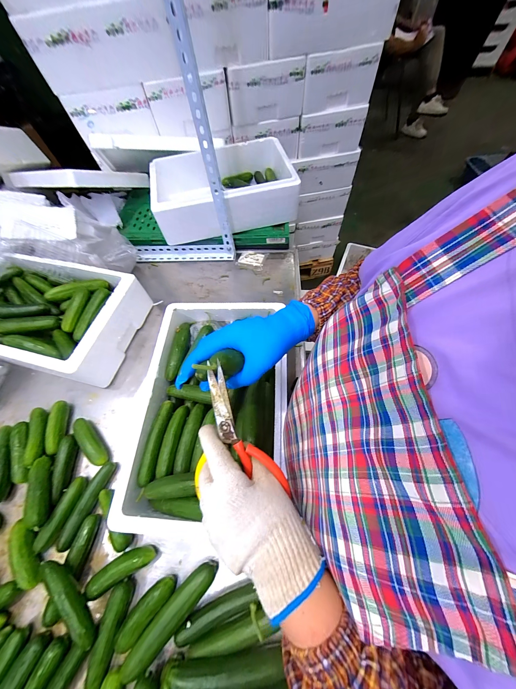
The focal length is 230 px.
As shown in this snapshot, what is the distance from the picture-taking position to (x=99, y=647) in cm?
35.4

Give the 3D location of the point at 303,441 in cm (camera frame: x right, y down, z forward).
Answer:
(5.6, 11.9, 29.0)

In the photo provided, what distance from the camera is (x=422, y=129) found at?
1.826 meters

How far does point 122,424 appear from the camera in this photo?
542 mm

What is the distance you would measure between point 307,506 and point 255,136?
114.2cm

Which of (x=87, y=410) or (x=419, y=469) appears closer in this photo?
(x=419, y=469)

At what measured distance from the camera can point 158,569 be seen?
1.375ft

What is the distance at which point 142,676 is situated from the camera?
34.0cm

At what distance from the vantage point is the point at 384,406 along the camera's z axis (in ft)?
0.643

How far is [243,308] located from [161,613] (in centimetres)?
53.4

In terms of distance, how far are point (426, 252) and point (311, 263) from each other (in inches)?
53.59

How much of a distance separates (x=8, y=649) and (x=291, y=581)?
522mm

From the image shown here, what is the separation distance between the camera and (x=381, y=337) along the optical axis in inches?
8.18

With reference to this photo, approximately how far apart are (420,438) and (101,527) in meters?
0.581

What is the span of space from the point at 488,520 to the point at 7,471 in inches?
29.64

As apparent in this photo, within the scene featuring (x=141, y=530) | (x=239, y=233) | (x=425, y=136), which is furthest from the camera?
(x=425, y=136)

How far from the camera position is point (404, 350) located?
18.9 centimetres

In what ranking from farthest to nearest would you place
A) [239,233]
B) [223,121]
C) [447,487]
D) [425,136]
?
[425,136]
[223,121]
[239,233]
[447,487]

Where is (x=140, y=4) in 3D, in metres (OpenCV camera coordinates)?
(-0.289, -0.837, 0.580)

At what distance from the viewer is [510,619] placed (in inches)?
4.58

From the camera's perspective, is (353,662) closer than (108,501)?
Yes

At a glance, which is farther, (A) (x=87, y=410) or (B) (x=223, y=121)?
(B) (x=223, y=121)

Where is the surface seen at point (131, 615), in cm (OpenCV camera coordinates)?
(-20.0, 42.7, 37.1)
